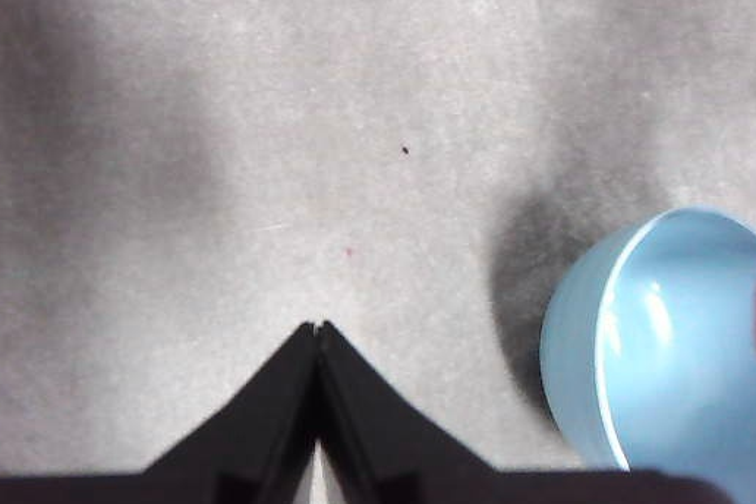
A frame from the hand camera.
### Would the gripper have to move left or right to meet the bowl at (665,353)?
Right.

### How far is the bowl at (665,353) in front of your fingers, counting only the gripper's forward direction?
16.6 centimeters.

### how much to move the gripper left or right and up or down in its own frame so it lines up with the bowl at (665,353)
16.4 centimeters to the right, then 10.3 centimeters down.

